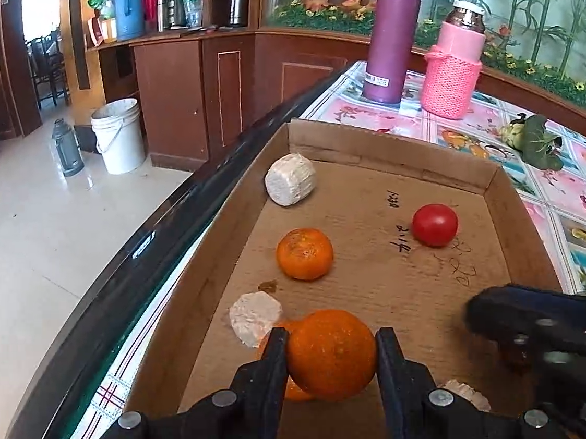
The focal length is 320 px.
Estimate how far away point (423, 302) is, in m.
0.190
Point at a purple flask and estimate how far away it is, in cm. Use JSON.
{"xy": [395, 35], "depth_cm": 37.6}
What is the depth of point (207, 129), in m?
1.372
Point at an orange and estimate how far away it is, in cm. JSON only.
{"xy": [332, 354], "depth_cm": 10.3}
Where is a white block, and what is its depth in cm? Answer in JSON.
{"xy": [290, 179], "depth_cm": 22.2}
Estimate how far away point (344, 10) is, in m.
1.056
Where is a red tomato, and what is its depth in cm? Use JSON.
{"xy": [434, 225], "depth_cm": 21.1}
